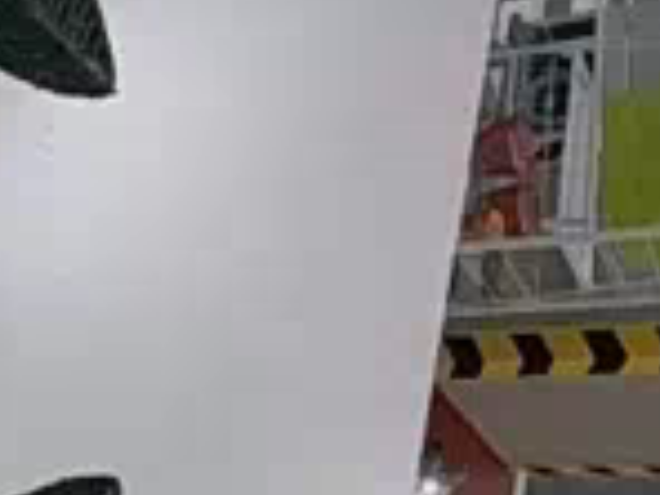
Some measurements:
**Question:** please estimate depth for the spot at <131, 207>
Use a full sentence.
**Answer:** The depth of the spot at <131, 207> is 15.9 in.

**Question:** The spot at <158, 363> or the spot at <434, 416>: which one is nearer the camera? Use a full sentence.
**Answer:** From the camera's viewpoint, the closer of the spot at <158, 363> and the spot at <434, 416> is the spot at <158, 363>.

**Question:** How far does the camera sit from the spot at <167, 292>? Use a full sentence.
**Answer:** The scene depth at the spot at <167, 292> is 16.4 in.

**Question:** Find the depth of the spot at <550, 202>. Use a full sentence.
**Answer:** The spot at <550, 202> has a depth from the camera of 87.4 in.

